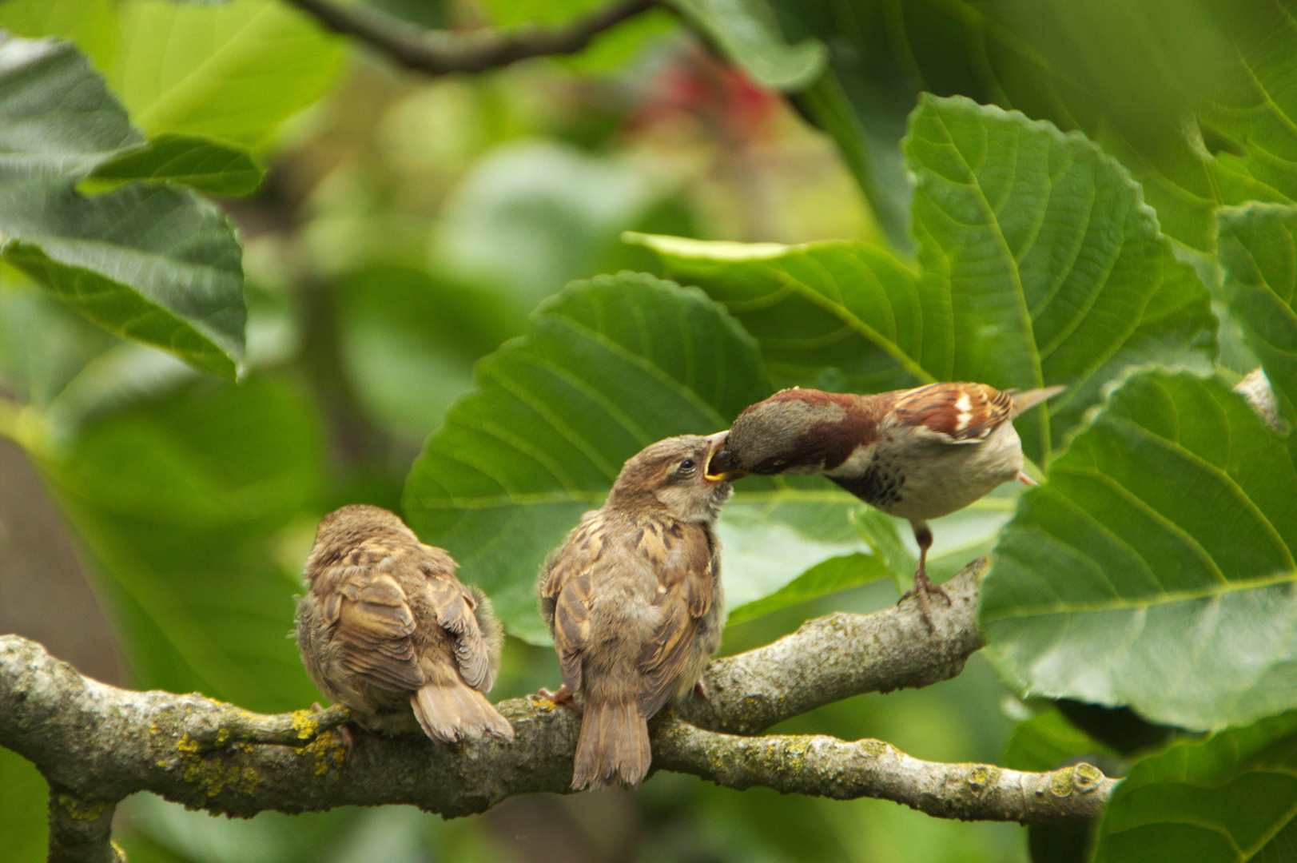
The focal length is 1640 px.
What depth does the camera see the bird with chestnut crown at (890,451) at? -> 23.4 inches
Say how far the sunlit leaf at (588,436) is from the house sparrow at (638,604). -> 2.6 inches
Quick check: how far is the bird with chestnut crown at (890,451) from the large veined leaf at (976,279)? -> 2.7 inches
